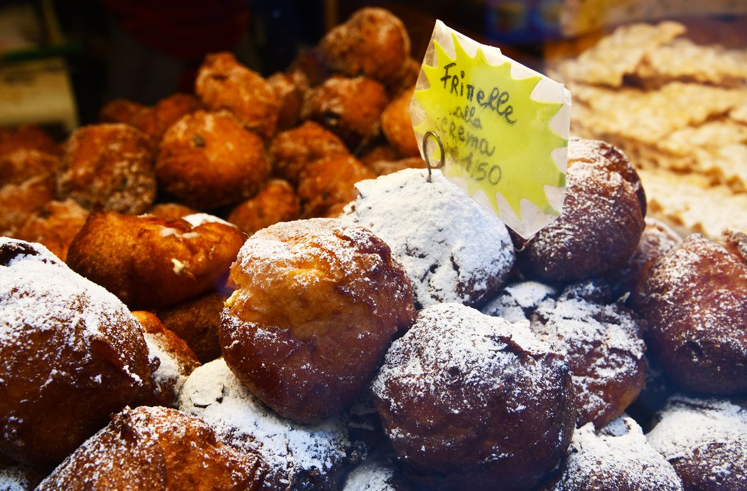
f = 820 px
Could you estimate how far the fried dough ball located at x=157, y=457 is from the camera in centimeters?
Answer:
about 25.4cm
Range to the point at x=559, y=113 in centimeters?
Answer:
about 28.0cm
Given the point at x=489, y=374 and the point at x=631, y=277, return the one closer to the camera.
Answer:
the point at x=489, y=374
